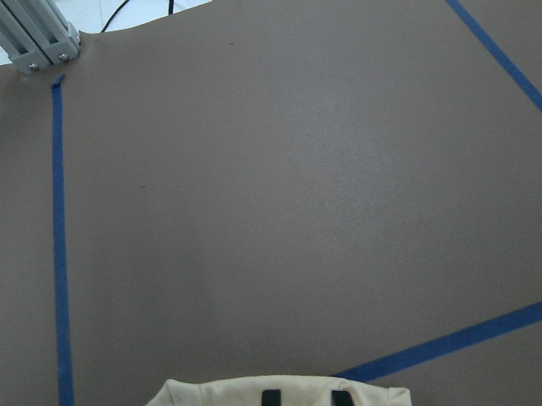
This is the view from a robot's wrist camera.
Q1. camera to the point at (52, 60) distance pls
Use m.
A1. It's about 0.412 metres away.

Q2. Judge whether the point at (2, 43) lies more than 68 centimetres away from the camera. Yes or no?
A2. no

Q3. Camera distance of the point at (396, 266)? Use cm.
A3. 26.4 centimetres from the camera.

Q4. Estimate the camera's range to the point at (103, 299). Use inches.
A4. Estimated at 11.2 inches.

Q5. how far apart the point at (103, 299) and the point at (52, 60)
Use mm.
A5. 277 millimetres

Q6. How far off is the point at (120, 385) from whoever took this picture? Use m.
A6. Maybe 0.254 metres.

